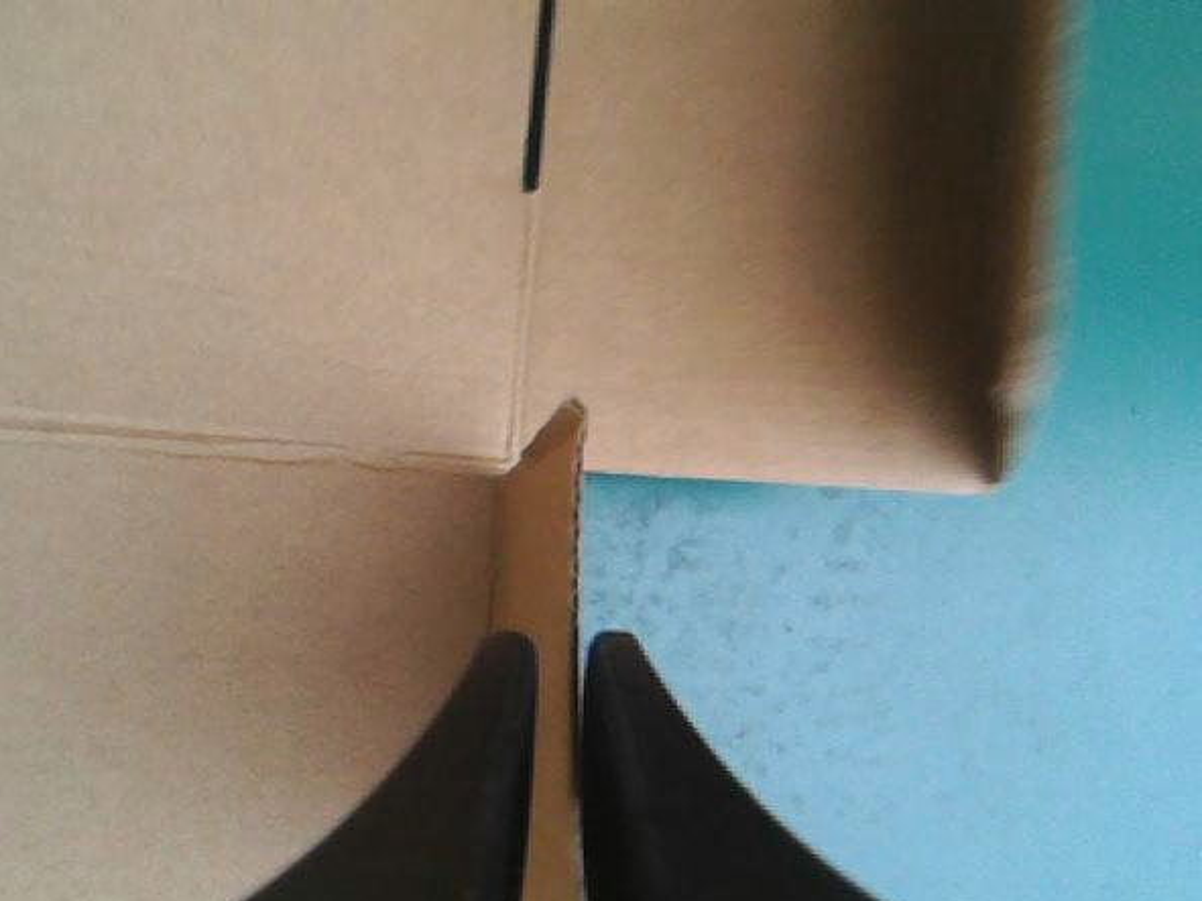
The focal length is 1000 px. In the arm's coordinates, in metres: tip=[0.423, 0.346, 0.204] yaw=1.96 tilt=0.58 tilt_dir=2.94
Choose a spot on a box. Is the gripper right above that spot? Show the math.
Box: pixel (263, 279)
Where the gripper would land: (387, 633)
Offset right in the picture ≈ -0.030 m
Offset up in the picture ≈ 0.075 m
Picture right, in the arm's axes = (cos(yaw), sin(yaw)) = (cos(1.96), sin(1.96)) = (-0.379, 0.925)
Picture up, in the arm's axes = (-sin(yaw), cos(yaw)) = (-0.925, -0.379)
Move = offset right * picture right + offset up * picture up = -0.030 * (-0.379, 0.925) + 0.075 * (-0.925, -0.379) = (-0.058, -0.056) m
Goal = tip + move = (0.423, 0.346) + (-0.058, -0.056) = (0.365, 0.290) m
Length of the move = sqrt((-0.058)^2 + (-0.056)^2) = 0.081 m
Lined up (within 0.02 m)? 0.081 >= 0.02, so no
